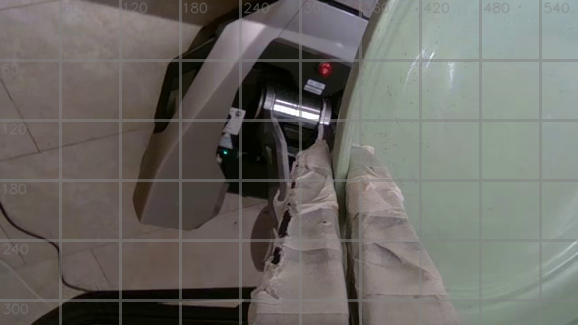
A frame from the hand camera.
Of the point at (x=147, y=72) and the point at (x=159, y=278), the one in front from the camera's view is the point at (x=147, y=72).
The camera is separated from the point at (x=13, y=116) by 1035 mm.
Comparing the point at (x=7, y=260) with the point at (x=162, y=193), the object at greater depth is the point at (x=7, y=260).
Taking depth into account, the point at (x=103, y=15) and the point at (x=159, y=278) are 800 mm apart.
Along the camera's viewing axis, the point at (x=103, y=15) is 979 mm out.
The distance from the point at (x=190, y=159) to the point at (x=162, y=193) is 102 mm.
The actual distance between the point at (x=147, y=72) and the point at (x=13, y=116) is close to 323 mm.
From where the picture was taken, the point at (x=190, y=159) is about 926 mm away.
